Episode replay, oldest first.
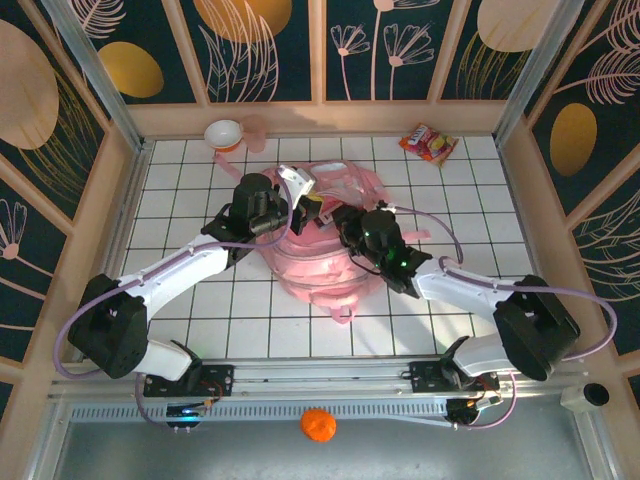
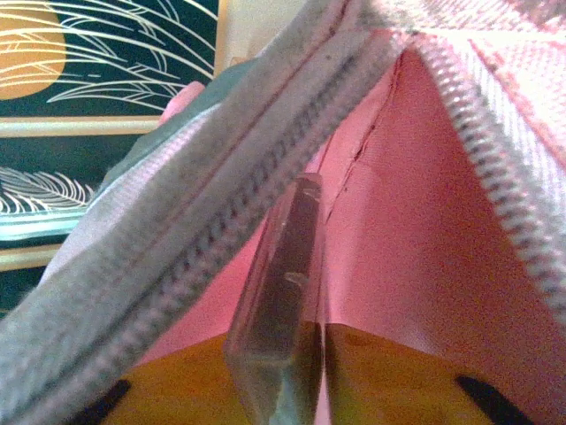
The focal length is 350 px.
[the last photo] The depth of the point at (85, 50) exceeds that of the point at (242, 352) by 40.1 centimetres.
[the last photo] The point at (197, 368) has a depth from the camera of 7.0 centimetres.
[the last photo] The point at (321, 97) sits 6.7 centimetres from the camera.
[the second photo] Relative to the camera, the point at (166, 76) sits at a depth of 53.0 centimetres.
